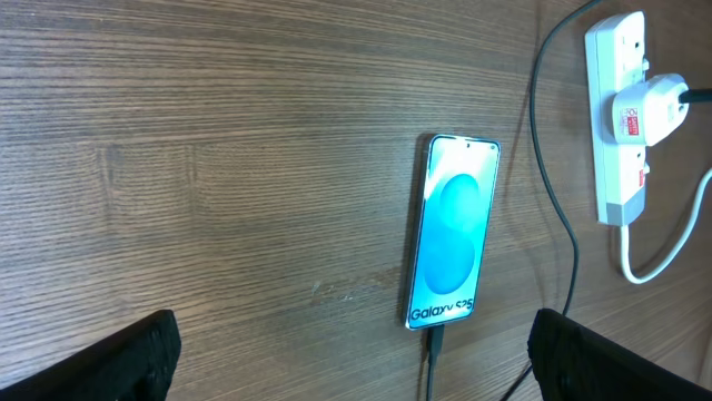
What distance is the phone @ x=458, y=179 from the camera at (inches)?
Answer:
~10.4 in
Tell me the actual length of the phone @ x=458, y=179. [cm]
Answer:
~14.4 cm
